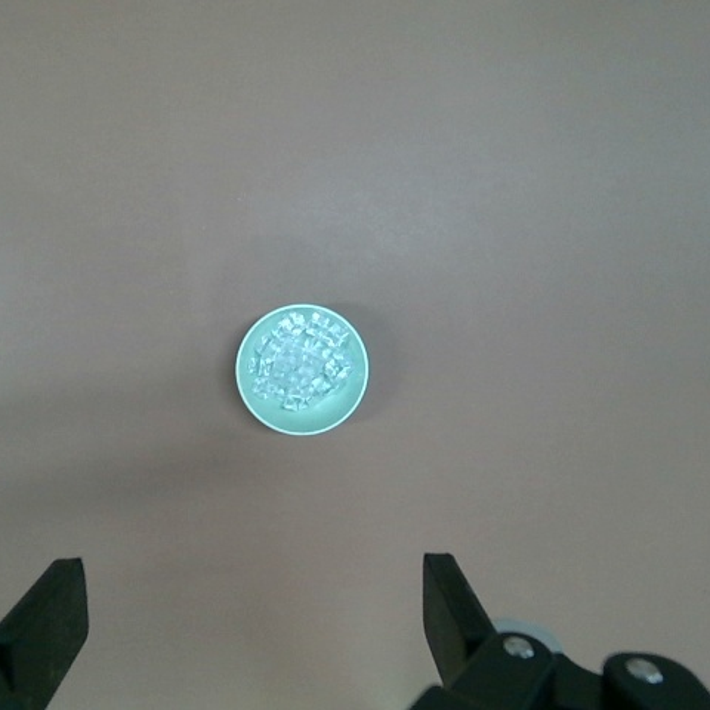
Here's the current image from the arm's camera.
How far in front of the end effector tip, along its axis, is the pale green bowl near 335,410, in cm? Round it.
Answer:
44cm.
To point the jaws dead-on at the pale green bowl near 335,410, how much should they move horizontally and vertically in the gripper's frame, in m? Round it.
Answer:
Right 0.06m and down 0.05m.
